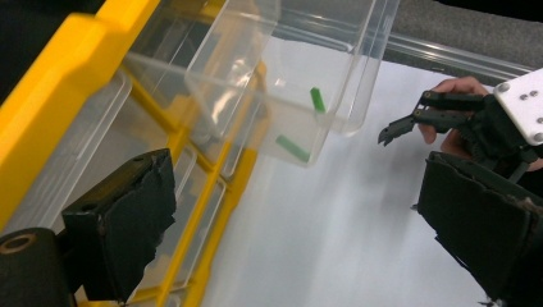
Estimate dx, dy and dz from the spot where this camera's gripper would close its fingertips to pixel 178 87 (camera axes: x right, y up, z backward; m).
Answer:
(-0.055, 0.040, -0.022)

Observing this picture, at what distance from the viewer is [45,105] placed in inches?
3.87

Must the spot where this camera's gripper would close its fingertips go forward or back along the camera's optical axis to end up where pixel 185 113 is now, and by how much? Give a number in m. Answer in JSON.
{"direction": "forward", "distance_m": 0.054}

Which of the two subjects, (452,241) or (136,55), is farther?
(136,55)

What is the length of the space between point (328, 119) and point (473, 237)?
2.47 inches

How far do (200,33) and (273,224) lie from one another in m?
0.26

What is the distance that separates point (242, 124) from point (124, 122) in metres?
0.07

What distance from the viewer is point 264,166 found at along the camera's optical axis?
41.2cm

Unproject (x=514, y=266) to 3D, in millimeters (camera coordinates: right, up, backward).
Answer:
(54, -25, -62)

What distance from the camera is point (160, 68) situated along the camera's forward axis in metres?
0.12

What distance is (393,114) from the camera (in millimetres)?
428

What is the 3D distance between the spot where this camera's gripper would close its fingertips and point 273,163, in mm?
300

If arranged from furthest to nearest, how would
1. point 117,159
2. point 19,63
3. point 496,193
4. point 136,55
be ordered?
point 117,159 → point 136,55 → point 19,63 → point 496,193

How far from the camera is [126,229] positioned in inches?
2.65

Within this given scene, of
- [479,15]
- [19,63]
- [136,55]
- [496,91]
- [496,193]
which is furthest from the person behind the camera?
[479,15]

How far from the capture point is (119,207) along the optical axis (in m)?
0.07

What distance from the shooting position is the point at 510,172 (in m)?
0.26

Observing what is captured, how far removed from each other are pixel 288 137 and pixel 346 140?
0.29 metres

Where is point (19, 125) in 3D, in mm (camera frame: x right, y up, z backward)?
(-85, 9, -94)

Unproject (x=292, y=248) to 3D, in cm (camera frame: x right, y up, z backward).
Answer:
(2.8, -12.7, -37.0)

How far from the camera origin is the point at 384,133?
0.975ft

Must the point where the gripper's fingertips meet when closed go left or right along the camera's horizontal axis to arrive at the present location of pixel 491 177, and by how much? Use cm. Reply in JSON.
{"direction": "right", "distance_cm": 4.8}

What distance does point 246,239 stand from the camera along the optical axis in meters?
0.38

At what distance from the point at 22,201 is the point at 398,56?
4.433 feet

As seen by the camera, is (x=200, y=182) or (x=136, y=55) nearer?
(x=136, y=55)

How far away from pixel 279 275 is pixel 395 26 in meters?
1.29
